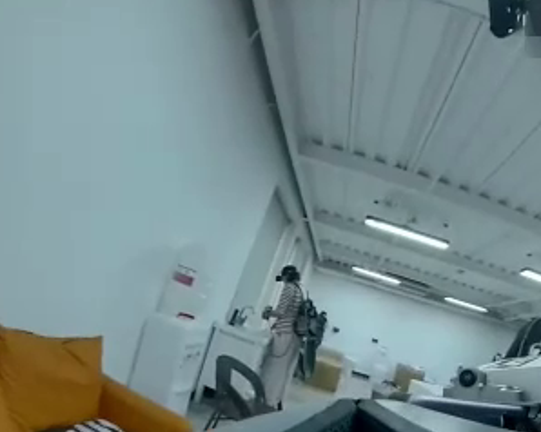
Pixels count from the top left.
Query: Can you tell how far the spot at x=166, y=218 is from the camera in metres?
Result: ~1.67 m
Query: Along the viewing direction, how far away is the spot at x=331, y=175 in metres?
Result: ~3.36 m
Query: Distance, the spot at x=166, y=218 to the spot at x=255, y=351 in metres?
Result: ~1.53 m
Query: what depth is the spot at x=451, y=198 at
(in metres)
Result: ~2.41 m
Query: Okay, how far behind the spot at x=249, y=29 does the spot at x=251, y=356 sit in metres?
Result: ~0.61 m
